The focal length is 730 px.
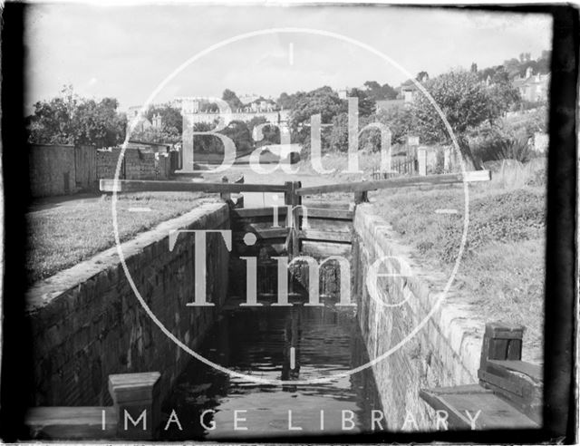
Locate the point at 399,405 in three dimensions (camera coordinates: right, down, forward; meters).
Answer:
(0.94, 1.57, 6.23)

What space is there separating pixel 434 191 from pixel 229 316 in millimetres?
4270

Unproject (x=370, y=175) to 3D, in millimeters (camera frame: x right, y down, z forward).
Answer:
(2199, -1305, 19906)

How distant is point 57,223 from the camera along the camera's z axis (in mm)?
7855

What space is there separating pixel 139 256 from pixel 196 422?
1.71m

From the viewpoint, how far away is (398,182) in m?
12.7

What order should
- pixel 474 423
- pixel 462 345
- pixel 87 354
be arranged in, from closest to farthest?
pixel 474 423
pixel 462 345
pixel 87 354

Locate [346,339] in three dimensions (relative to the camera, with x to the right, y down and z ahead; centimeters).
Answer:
(83, 171, 1064)

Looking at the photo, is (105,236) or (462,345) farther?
(105,236)

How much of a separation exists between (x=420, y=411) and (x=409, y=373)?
2.37 feet

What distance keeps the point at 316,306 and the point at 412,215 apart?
3589mm

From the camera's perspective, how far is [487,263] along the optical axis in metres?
6.09

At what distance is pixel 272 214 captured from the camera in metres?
14.4

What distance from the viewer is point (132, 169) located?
18.1 meters

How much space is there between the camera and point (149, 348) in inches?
280

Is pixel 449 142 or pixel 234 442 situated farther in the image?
pixel 449 142

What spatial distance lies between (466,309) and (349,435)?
159cm

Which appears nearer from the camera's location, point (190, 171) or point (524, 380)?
point (524, 380)

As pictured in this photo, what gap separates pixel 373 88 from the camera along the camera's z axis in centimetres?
2916

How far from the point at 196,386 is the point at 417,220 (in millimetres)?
3294

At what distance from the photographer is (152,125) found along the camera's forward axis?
23.4 metres

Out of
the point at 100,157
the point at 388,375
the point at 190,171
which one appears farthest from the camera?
the point at 190,171

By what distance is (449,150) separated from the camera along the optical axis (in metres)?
18.2
